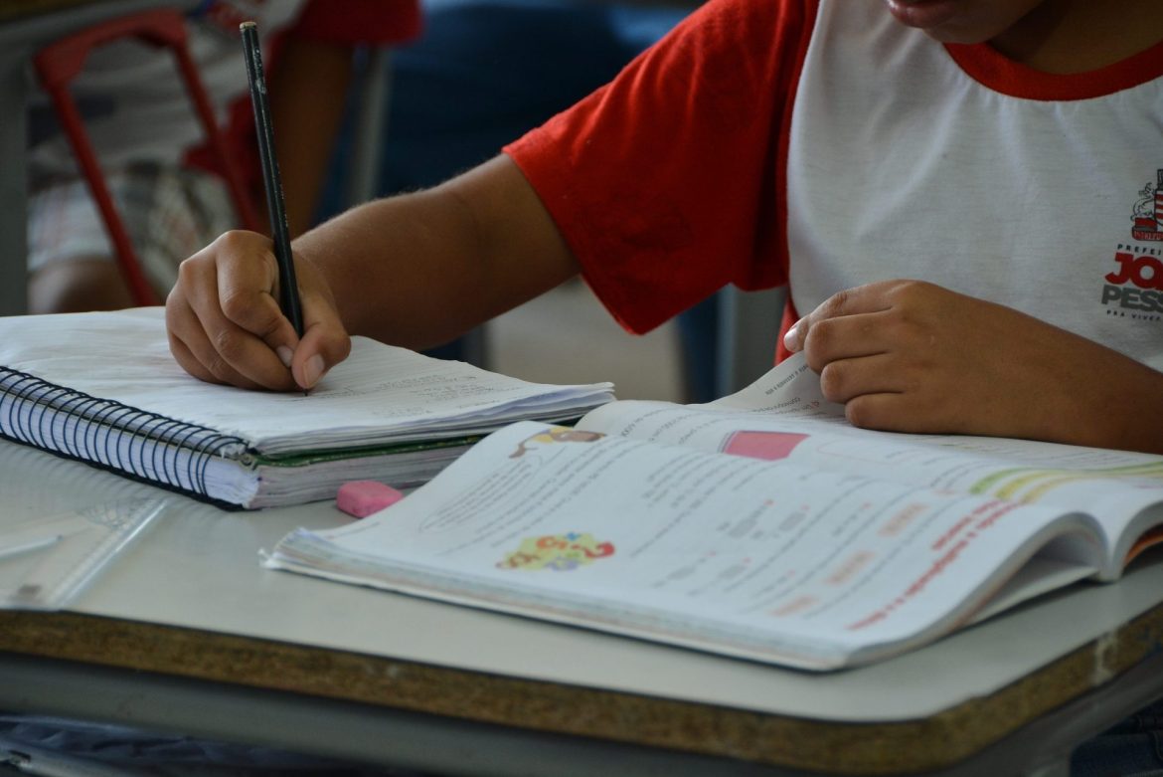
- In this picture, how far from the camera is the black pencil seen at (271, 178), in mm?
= 919
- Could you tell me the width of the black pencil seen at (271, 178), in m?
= 0.006
